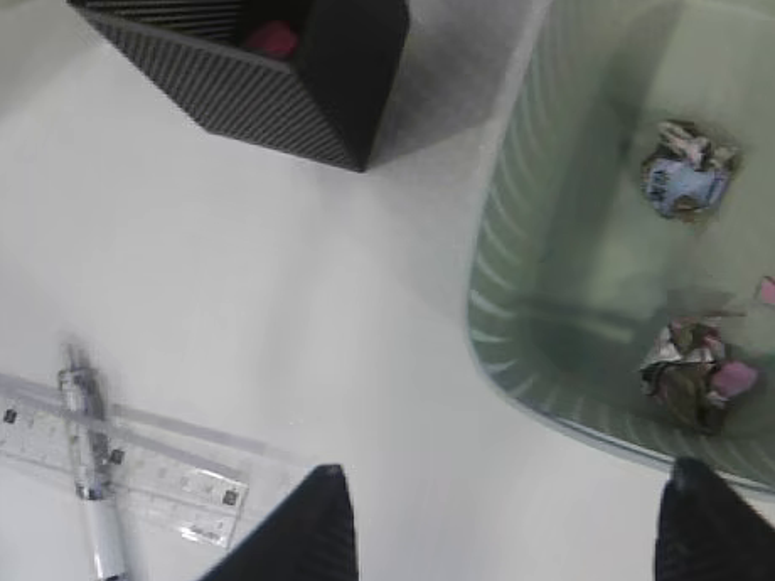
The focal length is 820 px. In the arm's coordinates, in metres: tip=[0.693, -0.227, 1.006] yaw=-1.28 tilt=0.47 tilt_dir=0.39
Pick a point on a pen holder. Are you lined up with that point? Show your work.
Pen holder: at (186, 10)
Where the gripper would land: (512, 415)
Gap right in the picture ≈ -0.119 m
Gap up in the picture ≈ 0.143 m
Picture right, in the arm's axes = (cos(yaw), sin(yaw)) = (cos(-1.28), sin(-1.28)) = (0.287, -0.958)
Picture up, in the arm's axes = (-sin(yaw), cos(yaw)) = (0.958, 0.287)
Move = gap right * picture right + gap up * picture up = -0.119 * (0.287, -0.958) + 0.143 * (0.958, 0.287) = (0.103, 0.155) m
Goal = tip + move = (0.693, -0.227) + (0.103, 0.155) = (0.796, -0.072) m
Length of the move = sqrt(0.103^2 + 0.155^2) = 0.186 m
Lined up (within 0.02 m)? 0.186 >= 0.02, so no
